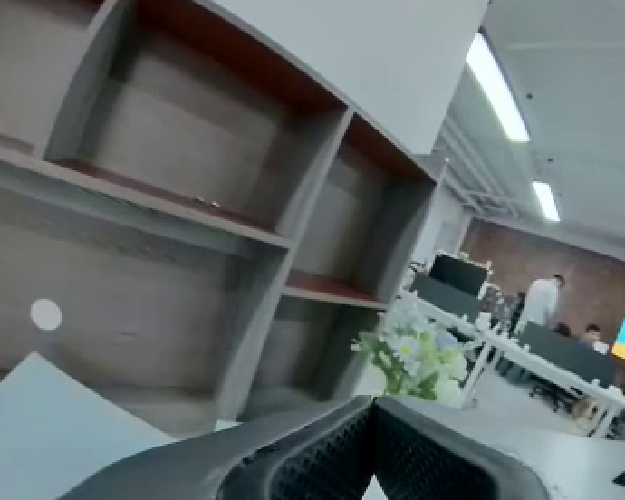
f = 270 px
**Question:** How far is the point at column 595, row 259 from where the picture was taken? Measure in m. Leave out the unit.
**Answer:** 2.883

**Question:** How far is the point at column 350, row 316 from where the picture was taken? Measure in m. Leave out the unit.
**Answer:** 0.608

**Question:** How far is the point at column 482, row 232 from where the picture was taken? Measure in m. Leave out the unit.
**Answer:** 4.268

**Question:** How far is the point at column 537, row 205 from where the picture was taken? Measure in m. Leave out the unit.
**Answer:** 3.231

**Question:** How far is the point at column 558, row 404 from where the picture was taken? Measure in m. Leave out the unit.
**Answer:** 2.399

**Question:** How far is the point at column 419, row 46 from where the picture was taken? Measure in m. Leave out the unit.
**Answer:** 0.535

